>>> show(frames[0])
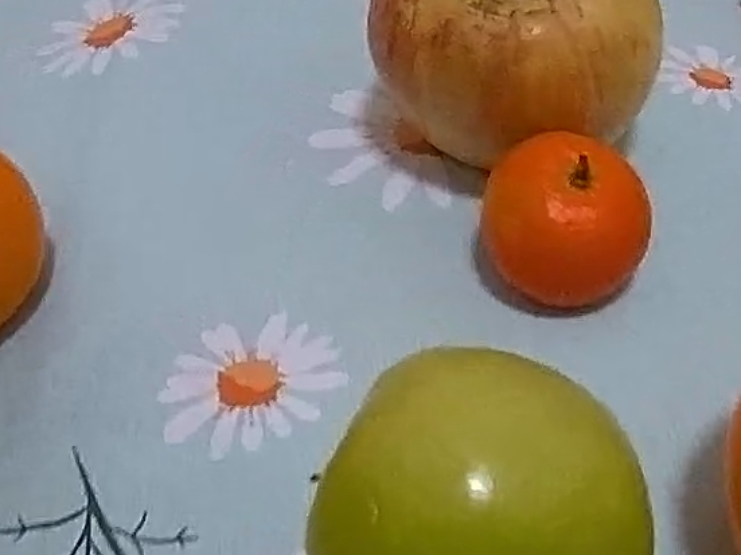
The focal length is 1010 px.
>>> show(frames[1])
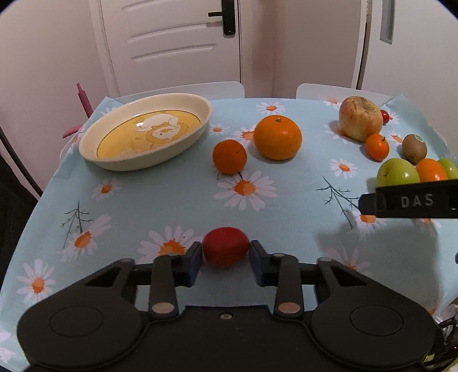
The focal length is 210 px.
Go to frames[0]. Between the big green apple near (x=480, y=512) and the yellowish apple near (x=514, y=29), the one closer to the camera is the big green apple.
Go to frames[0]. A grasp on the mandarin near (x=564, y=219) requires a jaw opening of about 3.8 cm.
